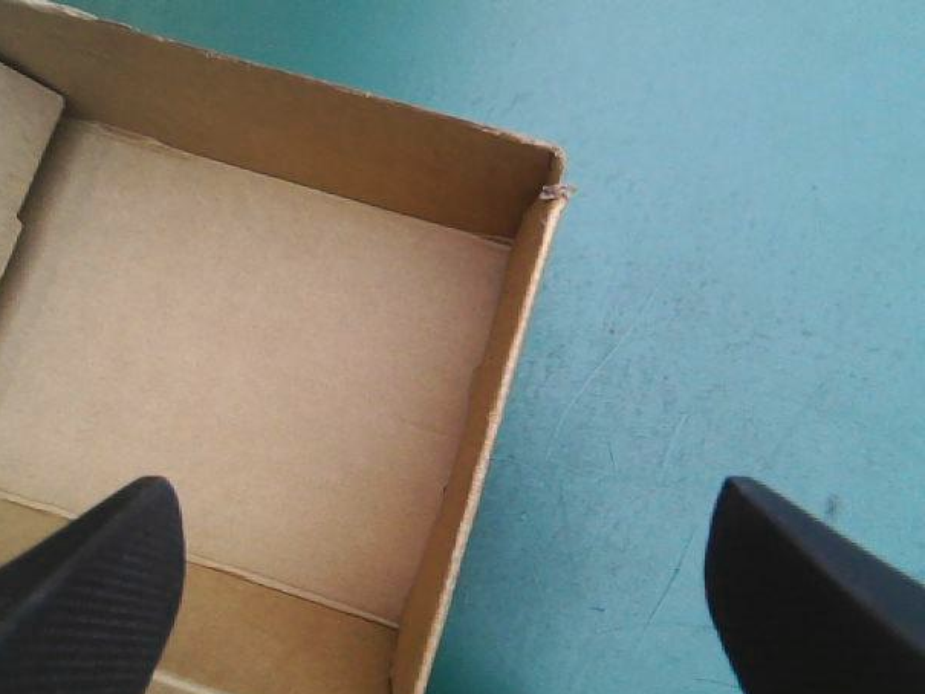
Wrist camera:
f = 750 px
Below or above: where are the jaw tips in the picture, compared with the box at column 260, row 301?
below
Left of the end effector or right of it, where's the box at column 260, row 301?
left
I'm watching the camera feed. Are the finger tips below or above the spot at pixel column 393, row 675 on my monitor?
above
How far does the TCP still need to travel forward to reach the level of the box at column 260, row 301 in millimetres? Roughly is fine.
229
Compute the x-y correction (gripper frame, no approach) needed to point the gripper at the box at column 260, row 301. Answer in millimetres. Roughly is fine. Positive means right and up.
[-83, -38]
